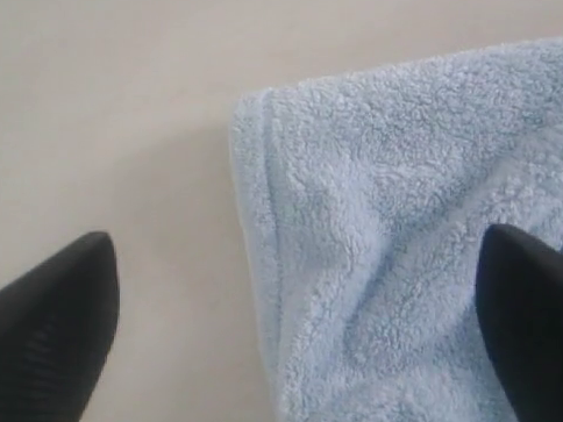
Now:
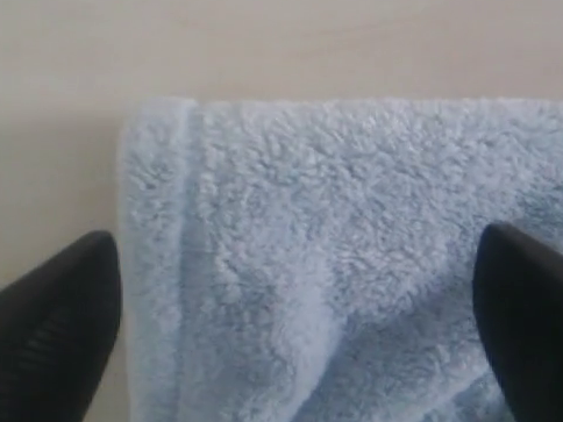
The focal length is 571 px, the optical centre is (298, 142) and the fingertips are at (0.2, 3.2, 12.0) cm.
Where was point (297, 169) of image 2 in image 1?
[331, 107]
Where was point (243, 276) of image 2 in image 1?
[306, 184]
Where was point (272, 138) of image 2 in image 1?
[316, 93]
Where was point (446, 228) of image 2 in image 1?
[458, 143]
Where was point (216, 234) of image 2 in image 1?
[285, 155]
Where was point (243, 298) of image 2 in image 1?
[309, 201]
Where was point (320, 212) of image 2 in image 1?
[355, 138]
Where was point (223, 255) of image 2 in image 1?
[291, 170]
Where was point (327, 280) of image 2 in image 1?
[371, 190]
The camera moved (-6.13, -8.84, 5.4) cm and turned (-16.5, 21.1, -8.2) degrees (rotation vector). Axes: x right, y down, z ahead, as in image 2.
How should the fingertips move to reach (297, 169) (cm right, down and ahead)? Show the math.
Match in image 1: (331, 107)
Lens distortion: small
With the camera's turn undone = (331, 107) rotated by (16.5, -21.1, 8.2) degrees = (127, -84)
Parallax in y = -84 − 169 = -253 px
Pixels from centre = -84 − 142 = -226 px
Depth = (focal length × move down − pixels from centre × move ahead) ÷ parallax = (571 × (-8.84) − (-226) × 5.4) ÷ (-253) = (-5047.64 − (-1220.4)) ÷ (-253) = -3827.24 ÷ (-253) = 15.1 cm
Right of the camera = (x − centre x) × depth ÷ focal length = (297 − 298) × 15.1 ÷ 571 = 0.0 cm
Down from the camera = (y − centre y) × depth ÷ focal length = (169 − 142) × 15.1 ÷ 571 = 0.7 cm
Offset = (right, down, depth) − fingertips = (0.0, 0.7, 15.1) − (0.2, 3.2, 12.0) = (-0.2, -2.5, 3.1) cm
Between the fingers? no
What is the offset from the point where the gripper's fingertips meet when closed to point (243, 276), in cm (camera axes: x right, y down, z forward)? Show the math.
Match in image 1: (306, 184)
Lens distortion: small
With the camera's turn undone = (306, 184) rotated by (16.5, -21.1, 8.2) degrees = (90, -2)
Parallax in y = -2 − 276 = -278 px
Pixels from centre = -2 − 142 = -144 px
Depth = (focal length × move down − pixels from centre × move ahead) ÷ parallax = (571 × (-8.84) − (-144) × 5.4) ÷ (-278) = (-5047.64 − (-777.6)) ÷ (-278) = -4270.04 ÷ (-278) = 15.4 cm
Right of the camera = (x − centre x) × depth ÷ focal length = (243 − 298) × 15.4 ÷ 571 = -1.5 cm
Down from the camera = (y − centre y) × depth ÷ focal length = (276 − 142) × 15.4 ÷ 571 = 3.6 cm
Offset = (right, down, depth) − fingertips = (-1.5, 3.6, 15.4) − (0.2, 3.2, 12.0) = (-1.7, 0.4, 3.4) cm
Between the fingers? no
